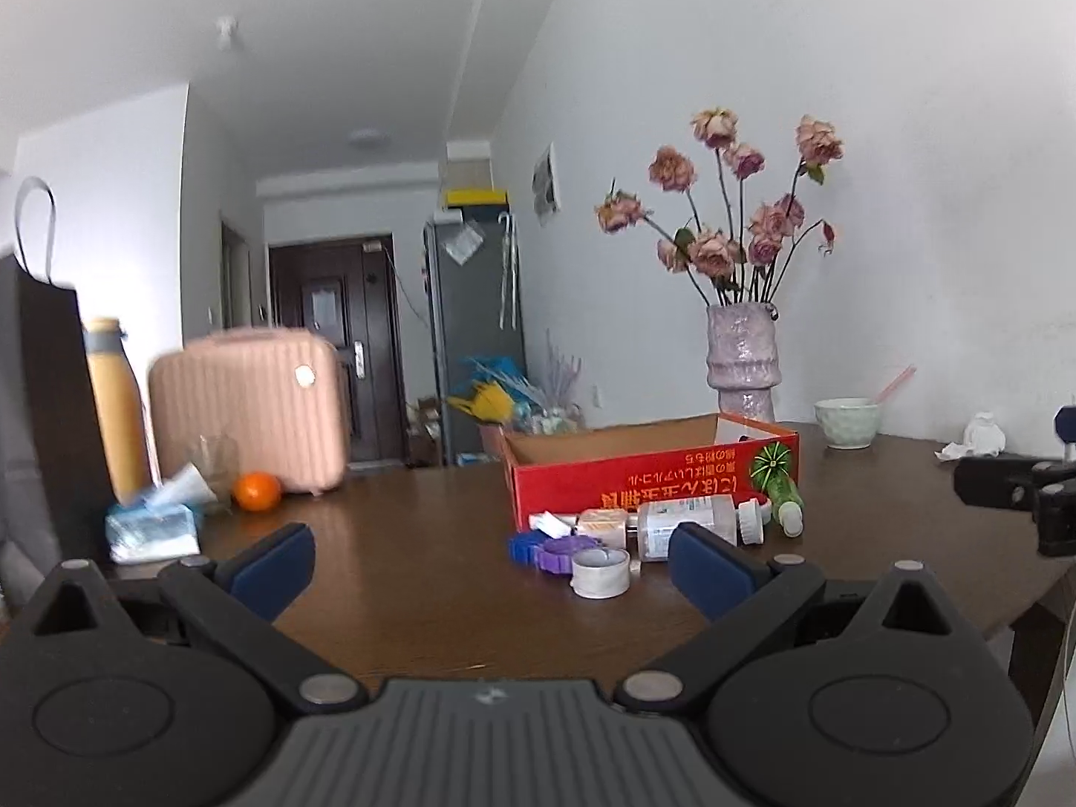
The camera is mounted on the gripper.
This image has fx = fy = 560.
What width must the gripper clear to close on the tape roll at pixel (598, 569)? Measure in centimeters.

Width-wise, the tape roll at pixel (598, 569) comes in at 4.1 cm.

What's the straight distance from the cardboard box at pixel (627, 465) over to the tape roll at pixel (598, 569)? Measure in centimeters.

A straight line from the cardboard box at pixel (627, 465) to the tape roll at pixel (598, 569) would be 18.0 cm long.

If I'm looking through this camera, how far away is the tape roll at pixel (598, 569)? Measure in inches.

The tape roll at pixel (598, 569) has a depth from the camera of 14.9 in.

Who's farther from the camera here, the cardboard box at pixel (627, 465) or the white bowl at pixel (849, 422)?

Of the cardboard box at pixel (627, 465) and the white bowl at pixel (849, 422), the one with the larger depth is the white bowl.

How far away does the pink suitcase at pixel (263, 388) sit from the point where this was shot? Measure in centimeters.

In camera coordinates, the pink suitcase at pixel (263, 388) has a depth of 74.7 cm.

